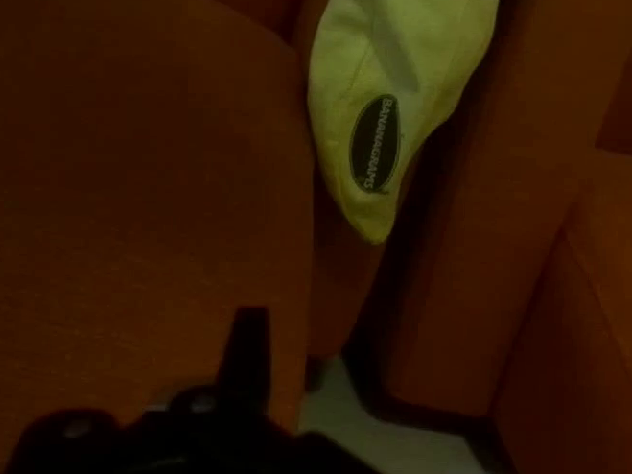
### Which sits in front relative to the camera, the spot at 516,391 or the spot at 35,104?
That's the spot at 35,104.

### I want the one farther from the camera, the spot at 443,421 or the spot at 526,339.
It's the spot at 443,421.

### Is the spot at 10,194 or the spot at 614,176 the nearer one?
The spot at 10,194, I think.

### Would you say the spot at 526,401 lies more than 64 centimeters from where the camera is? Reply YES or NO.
NO

